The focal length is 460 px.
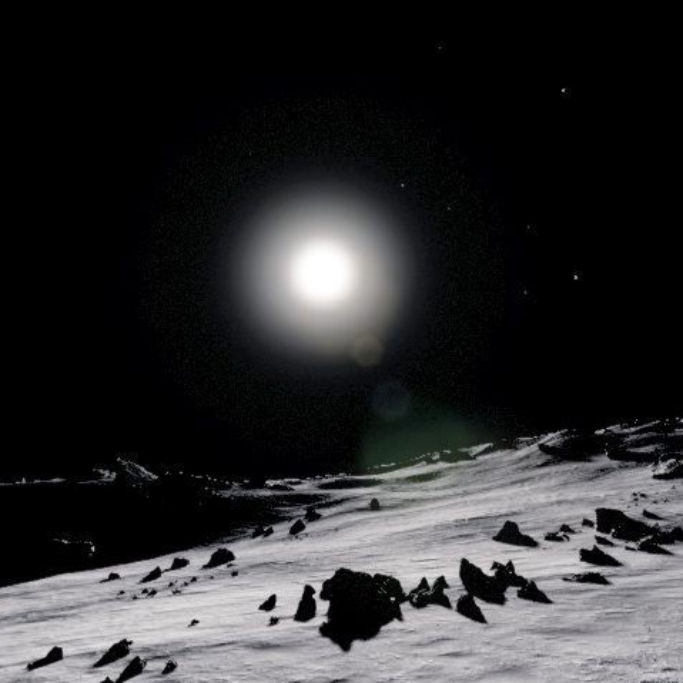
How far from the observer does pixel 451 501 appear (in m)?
65.8

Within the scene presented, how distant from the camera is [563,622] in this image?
9119 mm

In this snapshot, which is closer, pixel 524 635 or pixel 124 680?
pixel 124 680

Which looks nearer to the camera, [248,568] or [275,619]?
[275,619]

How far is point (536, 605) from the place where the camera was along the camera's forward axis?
10.8m

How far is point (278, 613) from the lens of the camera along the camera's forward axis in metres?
12.9

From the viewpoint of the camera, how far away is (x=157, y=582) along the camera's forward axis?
2955 centimetres

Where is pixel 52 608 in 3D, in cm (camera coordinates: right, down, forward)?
(-1514, 1432, 2439)

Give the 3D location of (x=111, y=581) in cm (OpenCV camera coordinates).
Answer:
(-1780, 1914, 3601)

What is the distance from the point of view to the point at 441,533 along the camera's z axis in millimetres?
33644

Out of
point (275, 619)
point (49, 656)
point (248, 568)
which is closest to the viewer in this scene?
point (49, 656)

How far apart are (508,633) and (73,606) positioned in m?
23.9

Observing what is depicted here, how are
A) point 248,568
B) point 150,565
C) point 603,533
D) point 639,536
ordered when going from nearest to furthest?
point 639,536
point 603,533
point 248,568
point 150,565

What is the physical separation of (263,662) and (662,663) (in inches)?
266

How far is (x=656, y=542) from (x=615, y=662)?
16002mm

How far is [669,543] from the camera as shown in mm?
18142

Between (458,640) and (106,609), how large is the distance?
18327 millimetres

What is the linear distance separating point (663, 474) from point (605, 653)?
52.6 metres

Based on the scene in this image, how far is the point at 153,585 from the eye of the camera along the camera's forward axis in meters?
28.2

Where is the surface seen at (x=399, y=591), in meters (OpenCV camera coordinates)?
(1.83, 7.75, 13.30)

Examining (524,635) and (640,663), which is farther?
(524,635)

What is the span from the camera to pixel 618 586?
12075mm

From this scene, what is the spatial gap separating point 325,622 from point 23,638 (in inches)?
454
